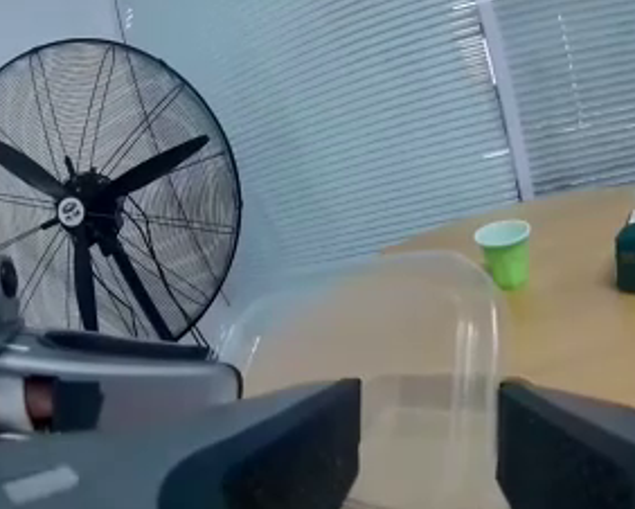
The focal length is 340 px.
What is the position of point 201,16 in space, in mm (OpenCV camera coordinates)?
(-373, -661, 878)

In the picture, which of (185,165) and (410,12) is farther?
(185,165)

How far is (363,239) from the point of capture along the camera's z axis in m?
0.955

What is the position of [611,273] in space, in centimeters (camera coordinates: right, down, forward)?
(35.3, 3.2, 31.6)

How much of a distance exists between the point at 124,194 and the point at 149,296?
284mm

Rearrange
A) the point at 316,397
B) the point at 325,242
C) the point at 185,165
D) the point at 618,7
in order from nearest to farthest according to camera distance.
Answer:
1. the point at 316,397
2. the point at 618,7
3. the point at 185,165
4. the point at 325,242

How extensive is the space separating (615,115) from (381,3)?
0.606 metres

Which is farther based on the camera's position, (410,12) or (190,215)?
(190,215)

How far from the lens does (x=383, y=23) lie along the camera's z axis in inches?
26.74

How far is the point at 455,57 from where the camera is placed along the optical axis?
2.101ft

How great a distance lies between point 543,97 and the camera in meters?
0.584

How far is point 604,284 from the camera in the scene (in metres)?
0.308

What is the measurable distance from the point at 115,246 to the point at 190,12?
679 mm

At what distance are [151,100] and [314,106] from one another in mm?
392

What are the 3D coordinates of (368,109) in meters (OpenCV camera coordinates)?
(0.111, -0.356, 0.788)

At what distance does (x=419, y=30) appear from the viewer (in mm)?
650

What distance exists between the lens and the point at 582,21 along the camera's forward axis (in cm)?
47.2

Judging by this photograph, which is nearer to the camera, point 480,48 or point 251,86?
point 480,48

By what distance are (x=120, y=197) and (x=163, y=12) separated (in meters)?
0.603

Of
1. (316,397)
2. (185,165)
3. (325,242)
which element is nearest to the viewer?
(316,397)

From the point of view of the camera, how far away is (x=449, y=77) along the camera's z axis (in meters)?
0.668

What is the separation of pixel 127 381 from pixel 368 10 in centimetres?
84.3

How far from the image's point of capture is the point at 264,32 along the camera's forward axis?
818 mm
